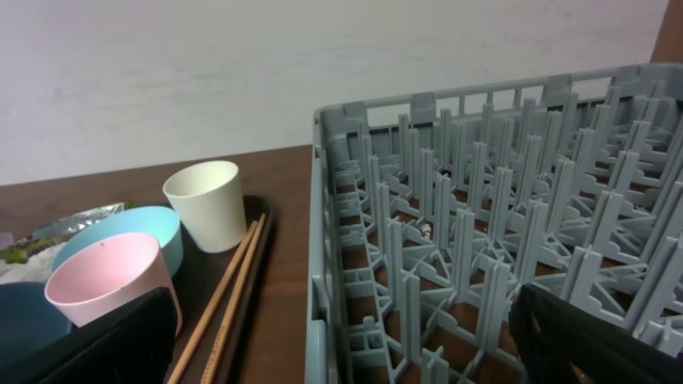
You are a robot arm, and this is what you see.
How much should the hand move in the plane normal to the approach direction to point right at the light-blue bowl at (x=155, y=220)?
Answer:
0.207 meters left / 0.120 meters down
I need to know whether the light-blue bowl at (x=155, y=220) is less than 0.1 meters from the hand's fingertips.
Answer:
no
